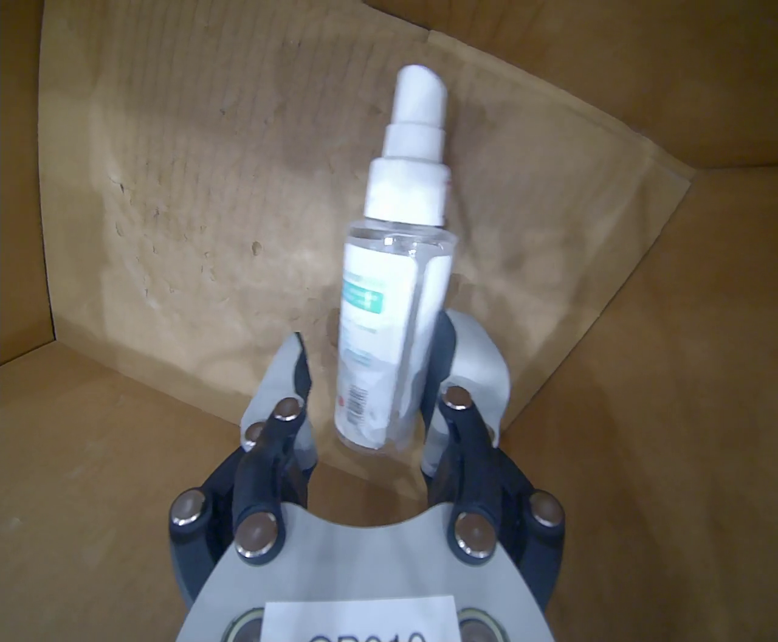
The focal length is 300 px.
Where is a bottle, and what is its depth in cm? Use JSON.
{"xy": [398, 255], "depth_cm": 8.6}
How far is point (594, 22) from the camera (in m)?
0.064
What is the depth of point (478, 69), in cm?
9.9
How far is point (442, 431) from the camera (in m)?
0.079
